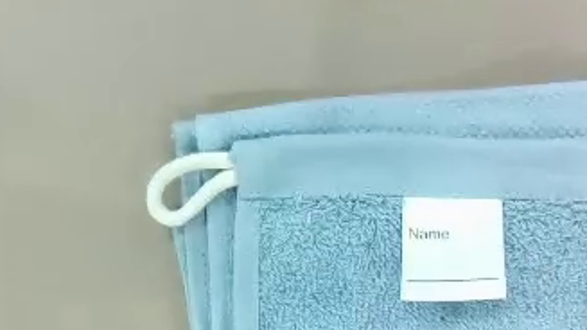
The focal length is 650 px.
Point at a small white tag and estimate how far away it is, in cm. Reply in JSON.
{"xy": [453, 235], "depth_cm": 19.9}
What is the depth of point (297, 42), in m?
0.21
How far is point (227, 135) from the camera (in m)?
0.22
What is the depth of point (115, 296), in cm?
23.2
